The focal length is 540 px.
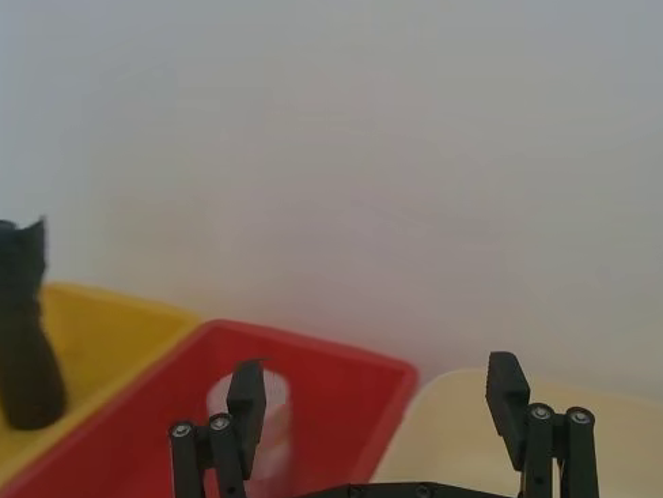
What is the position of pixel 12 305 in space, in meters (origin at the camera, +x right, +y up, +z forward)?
(-0.221, -0.039, 0.378)

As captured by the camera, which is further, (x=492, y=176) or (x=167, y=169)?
(x=167, y=169)

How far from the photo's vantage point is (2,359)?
0.395 metres

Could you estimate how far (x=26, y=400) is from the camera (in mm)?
419

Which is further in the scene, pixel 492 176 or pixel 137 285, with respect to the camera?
pixel 137 285

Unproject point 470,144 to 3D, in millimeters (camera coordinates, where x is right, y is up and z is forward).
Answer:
(98, 73, 372)

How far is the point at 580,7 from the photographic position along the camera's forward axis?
1.013 feet

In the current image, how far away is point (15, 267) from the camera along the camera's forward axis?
0.367 m

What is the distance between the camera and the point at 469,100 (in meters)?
0.360

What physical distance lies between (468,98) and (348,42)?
0.313 feet

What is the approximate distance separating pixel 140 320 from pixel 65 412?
0.099m

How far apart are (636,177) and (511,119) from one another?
0.087 meters

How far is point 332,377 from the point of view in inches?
15.90

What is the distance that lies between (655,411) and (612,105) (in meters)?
0.196

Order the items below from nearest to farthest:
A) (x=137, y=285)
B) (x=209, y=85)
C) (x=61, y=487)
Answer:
(x=61, y=487) < (x=209, y=85) < (x=137, y=285)

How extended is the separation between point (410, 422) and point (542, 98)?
228 millimetres

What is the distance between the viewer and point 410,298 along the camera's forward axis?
17.55 inches

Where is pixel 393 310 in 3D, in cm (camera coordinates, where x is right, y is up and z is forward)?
(5.3, -5.3, 45.8)

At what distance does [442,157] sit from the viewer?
15.16 inches

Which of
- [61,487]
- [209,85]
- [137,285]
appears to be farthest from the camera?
[137,285]

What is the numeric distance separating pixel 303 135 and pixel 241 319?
0.195m

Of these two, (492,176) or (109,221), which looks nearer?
(492,176)

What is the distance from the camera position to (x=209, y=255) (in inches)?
20.03
